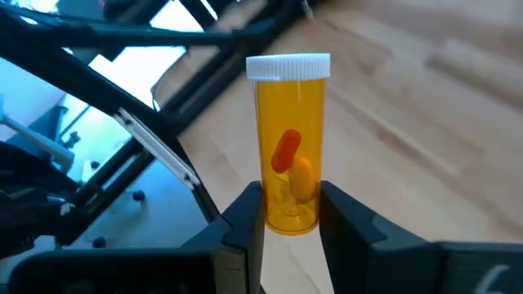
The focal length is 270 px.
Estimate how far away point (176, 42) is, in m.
0.36
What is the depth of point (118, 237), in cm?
160.3
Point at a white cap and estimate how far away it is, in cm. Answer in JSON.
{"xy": [304, 66], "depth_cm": 7.8}
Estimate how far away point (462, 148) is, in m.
0.26
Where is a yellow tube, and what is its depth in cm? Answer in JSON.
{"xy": [289, 76], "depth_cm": 7.9}
